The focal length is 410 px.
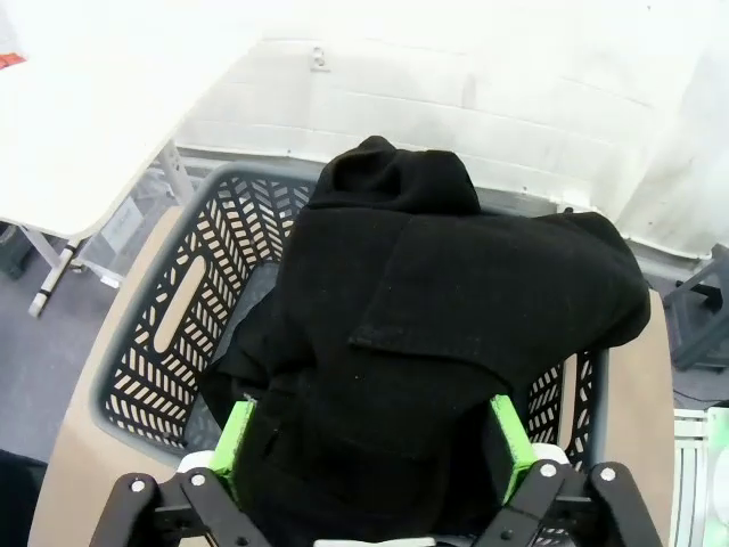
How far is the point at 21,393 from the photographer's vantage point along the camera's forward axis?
1.195m

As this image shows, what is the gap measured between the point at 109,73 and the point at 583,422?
100.7 centimetres

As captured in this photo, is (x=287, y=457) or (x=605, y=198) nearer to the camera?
(x=287, y=457)

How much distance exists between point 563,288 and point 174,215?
437 mm

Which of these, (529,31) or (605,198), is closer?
(529,31)

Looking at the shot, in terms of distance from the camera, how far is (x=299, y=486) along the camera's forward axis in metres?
0.151

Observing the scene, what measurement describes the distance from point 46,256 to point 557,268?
1.918 meters

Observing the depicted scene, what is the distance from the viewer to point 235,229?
13.99 inches

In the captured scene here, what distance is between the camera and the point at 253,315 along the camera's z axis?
0.280 metres

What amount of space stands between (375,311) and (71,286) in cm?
181.6

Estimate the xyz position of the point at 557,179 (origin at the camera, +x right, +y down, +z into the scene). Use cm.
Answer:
(74.3, -36.9, 142.4)

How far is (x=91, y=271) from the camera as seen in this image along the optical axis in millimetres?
1511

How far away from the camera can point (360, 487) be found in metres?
0.143

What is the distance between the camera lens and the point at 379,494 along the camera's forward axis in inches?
5.60

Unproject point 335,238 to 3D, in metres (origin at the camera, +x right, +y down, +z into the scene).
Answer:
(-0.013, -0.018, 0.192)

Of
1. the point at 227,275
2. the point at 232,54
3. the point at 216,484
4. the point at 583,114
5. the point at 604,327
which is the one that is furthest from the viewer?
the point at 583,114

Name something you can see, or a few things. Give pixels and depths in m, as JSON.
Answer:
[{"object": "bottoms", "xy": [456, 296], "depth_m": 0.166}, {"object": "grey lattice basket", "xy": [172, 320], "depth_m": 0.288}]

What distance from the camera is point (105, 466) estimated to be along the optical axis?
298 mm
